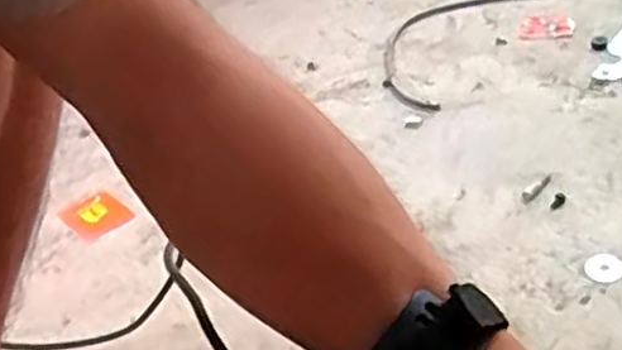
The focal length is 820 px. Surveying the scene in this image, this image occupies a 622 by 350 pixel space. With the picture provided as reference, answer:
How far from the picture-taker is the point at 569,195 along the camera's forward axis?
0.709 meters

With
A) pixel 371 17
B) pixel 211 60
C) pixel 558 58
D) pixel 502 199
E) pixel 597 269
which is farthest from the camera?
pixel 371 17

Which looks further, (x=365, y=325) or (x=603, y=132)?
(x=603, y=132)

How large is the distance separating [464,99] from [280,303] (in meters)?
0.590

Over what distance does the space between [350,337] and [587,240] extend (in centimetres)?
37.8

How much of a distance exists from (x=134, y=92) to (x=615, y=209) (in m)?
0.482

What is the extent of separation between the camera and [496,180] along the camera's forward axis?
75.6 cm

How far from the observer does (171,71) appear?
0.337m

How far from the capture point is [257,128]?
0.337m

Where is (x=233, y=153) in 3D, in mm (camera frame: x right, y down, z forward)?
(-31, -9, 341)

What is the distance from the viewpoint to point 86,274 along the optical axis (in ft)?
2.417

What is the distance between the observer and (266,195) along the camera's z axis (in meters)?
0.341

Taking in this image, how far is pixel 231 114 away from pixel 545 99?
59.0 cm

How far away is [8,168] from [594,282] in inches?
16.84

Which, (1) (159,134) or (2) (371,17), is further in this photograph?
(2) (371,17)

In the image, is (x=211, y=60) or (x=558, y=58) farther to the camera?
(x=558, y=58)

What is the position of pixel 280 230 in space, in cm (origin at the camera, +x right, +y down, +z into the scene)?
(-1.2, 2.3, 34.4)

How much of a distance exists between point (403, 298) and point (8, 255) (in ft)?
0.680

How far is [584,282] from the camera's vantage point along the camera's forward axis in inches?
24.56

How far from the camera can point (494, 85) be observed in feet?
2.928

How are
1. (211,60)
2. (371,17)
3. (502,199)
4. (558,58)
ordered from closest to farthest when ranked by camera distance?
(211,60)
(502,199)
(558,58)
(371,17)

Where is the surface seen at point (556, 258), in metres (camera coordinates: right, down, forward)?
(0.198, 0.067, 0.648)

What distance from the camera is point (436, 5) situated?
111.5 centimetres
